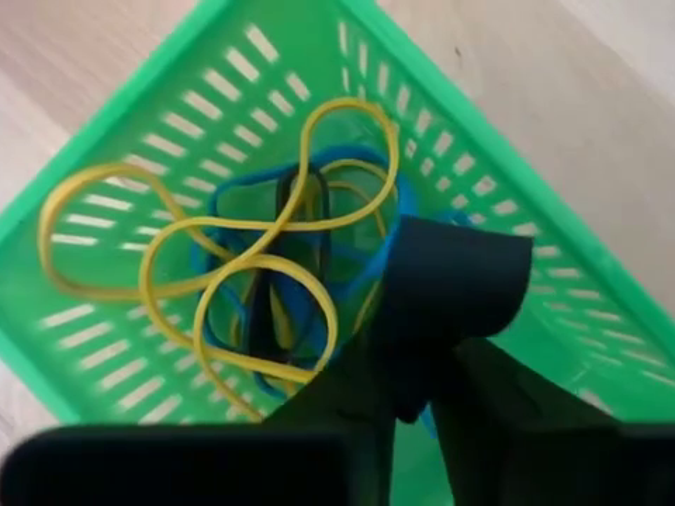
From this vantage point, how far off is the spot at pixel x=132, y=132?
Approximately 10.7 cm.

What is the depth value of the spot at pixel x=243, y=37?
Approximately 10.5 cm.

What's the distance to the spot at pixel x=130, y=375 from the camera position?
Approximately 12.4 cm.

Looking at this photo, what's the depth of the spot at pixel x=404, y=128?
Approximately 12.2 cm.

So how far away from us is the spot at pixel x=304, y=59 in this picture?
Approximately 12.3 cm.

